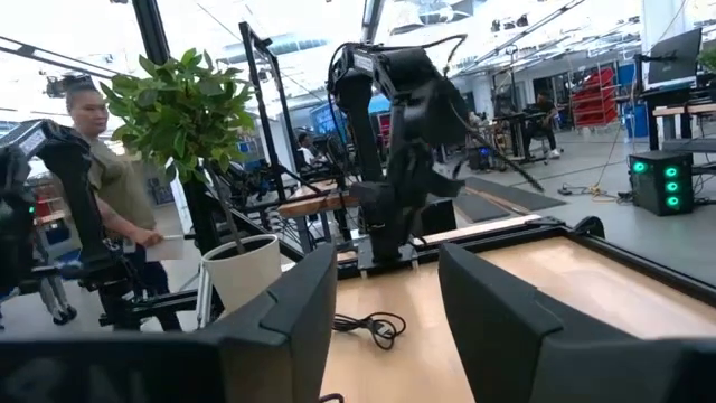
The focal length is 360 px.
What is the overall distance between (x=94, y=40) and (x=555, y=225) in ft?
19.145

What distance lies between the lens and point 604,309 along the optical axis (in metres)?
0.474

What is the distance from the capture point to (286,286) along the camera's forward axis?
3.03 inches

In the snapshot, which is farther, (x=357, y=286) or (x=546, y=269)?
(x=357, y=286)

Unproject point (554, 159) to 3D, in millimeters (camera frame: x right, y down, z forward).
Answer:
(3592, -775, 6571)

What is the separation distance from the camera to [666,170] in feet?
11.335

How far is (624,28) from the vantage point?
18.992ft

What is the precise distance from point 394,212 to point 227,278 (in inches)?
12.11

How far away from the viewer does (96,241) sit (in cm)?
76.3

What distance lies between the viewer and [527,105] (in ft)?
21.098

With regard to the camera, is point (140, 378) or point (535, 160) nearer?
point (140, 378)

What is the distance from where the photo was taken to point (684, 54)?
12.123 feet

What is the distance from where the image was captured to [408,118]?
0.479 meters

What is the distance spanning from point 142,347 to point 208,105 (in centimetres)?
58.6

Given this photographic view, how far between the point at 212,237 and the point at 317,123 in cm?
454.7

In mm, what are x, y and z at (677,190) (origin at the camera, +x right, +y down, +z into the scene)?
(3085, -106, 3447)

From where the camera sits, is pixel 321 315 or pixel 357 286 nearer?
pixel 321 315
